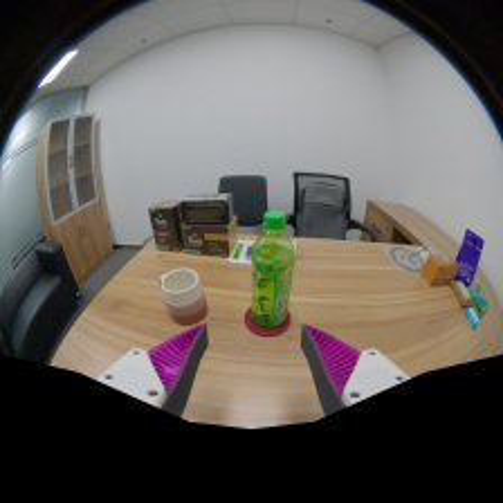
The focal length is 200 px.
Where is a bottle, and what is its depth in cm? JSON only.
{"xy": [270, 275], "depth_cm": 27.4}
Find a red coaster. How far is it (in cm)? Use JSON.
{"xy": [268, 331], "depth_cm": 32.7}
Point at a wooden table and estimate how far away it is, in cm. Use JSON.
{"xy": [337, 293], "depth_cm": 41.1}
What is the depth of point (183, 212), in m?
0.511
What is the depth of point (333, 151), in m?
1.361
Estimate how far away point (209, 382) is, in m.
0.239
